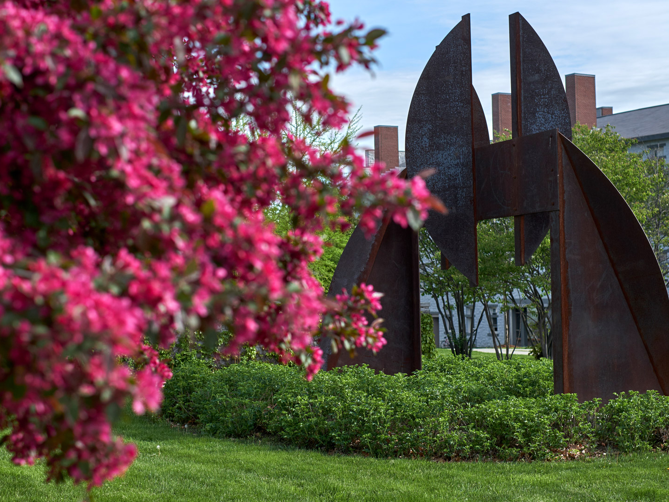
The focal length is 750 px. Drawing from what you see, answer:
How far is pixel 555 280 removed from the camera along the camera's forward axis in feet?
27.4

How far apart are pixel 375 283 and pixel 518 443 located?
3.21m

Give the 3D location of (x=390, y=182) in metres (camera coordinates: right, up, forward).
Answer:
(0.17, 0.20, 2.24)

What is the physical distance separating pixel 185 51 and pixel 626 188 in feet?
64.2

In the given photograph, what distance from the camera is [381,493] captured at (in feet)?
20.1

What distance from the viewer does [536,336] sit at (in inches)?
1037

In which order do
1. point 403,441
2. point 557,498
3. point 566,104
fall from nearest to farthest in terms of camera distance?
point 557,498 → point 403,441 → point 566,104

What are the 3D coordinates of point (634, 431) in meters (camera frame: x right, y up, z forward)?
(3.13, -1.88, 7.89)

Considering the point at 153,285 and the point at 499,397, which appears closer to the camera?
the point at 153,285

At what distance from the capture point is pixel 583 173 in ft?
28.4

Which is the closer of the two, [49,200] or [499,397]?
[49,200]

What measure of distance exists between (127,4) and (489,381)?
863 centimetres

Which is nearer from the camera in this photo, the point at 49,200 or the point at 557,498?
the point at 49,200

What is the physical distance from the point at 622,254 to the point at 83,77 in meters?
7.92

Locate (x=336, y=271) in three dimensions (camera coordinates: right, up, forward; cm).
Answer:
(3, -28, 1032)

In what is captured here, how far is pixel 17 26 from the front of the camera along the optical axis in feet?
5.62

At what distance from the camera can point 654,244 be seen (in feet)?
80.4

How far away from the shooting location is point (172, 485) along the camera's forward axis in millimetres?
6440

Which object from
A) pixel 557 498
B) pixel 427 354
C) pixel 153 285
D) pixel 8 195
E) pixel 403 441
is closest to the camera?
pixel 153 285

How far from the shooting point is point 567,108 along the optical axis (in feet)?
31.9

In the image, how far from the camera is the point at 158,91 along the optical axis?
2216mm

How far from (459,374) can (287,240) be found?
7808mm

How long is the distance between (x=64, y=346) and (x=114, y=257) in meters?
0.74
